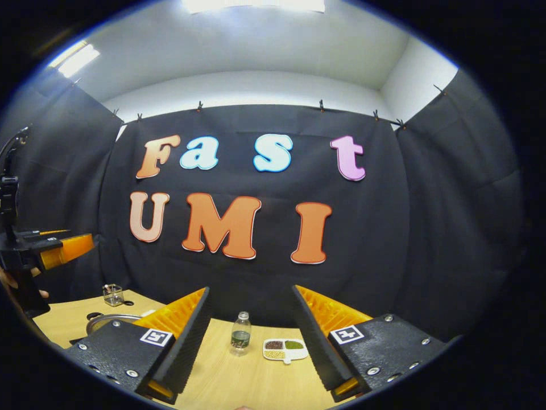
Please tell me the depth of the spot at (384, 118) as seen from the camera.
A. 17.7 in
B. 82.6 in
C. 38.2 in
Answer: C
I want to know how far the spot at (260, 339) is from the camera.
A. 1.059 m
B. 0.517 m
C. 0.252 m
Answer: B
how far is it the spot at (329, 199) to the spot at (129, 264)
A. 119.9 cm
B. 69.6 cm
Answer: A
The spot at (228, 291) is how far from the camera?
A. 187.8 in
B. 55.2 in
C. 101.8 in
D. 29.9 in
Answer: D
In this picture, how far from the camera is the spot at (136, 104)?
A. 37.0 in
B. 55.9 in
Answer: B
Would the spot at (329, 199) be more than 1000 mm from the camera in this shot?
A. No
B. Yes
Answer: A
